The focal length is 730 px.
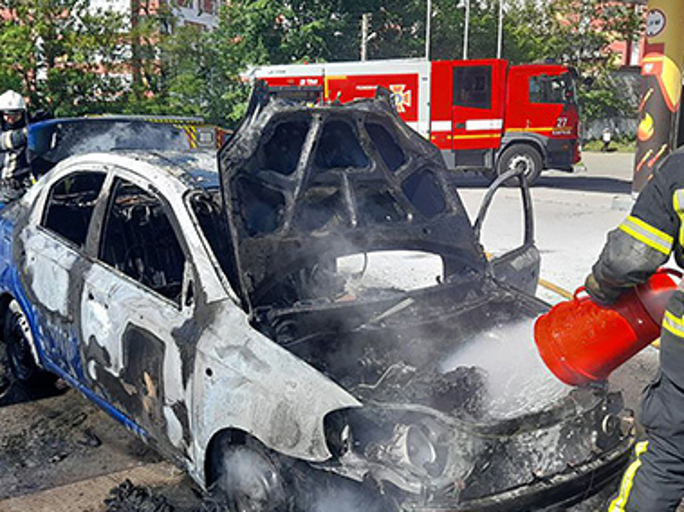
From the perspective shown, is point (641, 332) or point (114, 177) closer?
point (641, 332)

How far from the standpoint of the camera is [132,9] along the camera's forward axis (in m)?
25.5

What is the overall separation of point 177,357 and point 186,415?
238mm

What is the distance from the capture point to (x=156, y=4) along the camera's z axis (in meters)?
28.8

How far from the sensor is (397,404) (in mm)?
2538

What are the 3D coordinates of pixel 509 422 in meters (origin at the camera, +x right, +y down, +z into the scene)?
(0.57, 0.57, 2.61)

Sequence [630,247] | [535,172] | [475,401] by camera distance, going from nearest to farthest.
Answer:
[630,247] < [475,401] < [535,172]

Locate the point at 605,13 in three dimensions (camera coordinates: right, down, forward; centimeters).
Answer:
(1367, -1270, 3882)

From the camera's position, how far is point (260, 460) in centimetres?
279

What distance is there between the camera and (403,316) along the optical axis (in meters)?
3.42

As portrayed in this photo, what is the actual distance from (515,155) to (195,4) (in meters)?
48.8

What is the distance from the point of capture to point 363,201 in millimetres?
3643

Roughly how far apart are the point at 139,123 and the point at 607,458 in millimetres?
4860

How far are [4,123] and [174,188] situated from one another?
499 centimetres

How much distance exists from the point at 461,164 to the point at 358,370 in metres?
14.1

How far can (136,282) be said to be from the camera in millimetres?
3365

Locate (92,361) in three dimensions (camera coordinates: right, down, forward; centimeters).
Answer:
(-123, 52, 350)

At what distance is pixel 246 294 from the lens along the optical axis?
2.97m

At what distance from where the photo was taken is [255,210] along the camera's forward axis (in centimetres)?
328

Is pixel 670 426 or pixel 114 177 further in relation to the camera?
pixel 114 177

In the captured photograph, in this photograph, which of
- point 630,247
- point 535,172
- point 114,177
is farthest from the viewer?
point 535,172

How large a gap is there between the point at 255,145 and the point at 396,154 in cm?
91
